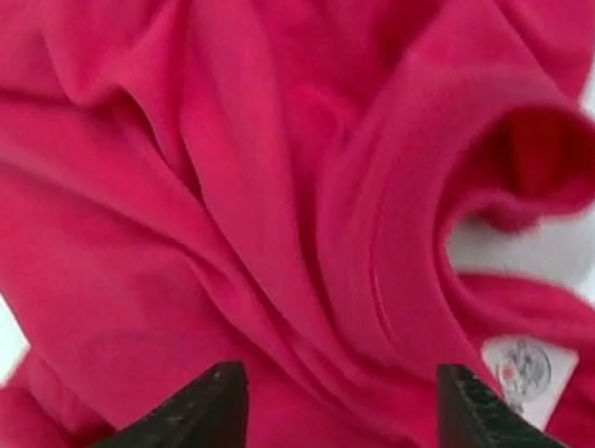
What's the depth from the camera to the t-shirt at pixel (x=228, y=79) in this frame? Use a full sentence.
The t-shirt at pixel (x=228, y=79) lies at roughly 21.8 centimeters from the camera.
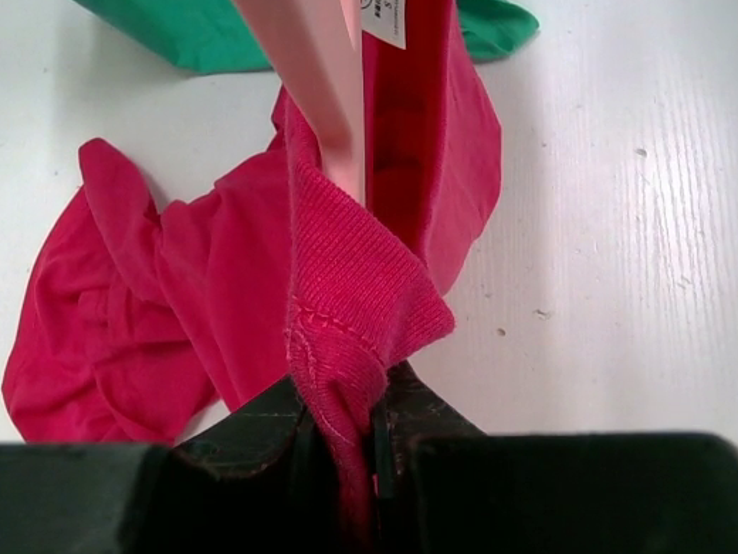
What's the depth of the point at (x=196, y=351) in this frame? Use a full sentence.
The point at (x=196, y=351) lies at roughly 34.1 centimeters from the camera.
